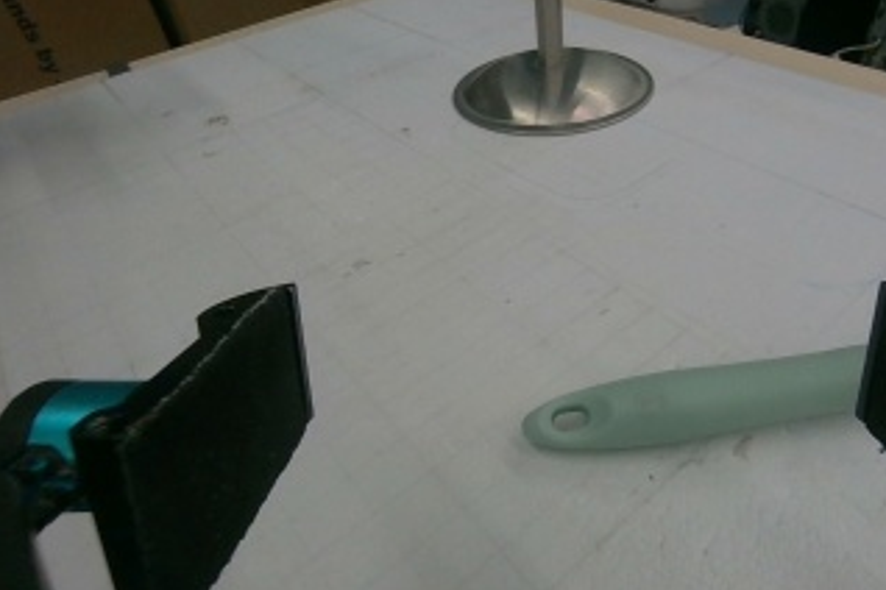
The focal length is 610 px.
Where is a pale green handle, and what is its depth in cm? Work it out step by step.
Location: (667, 407)
Opposite edges: (691, 368), (701, 437)
Apparent span = sqrt((701 - 691)**2 + (437 - 368)**2) = 70 px
Actual span ~ 2.4 cm
Depth = focal length * actual span / apparent span = 610 * 2.4 / 70 = 20.9 cm
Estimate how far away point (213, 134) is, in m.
0.44
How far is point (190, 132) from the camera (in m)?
0.45
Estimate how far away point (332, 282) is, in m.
0.30
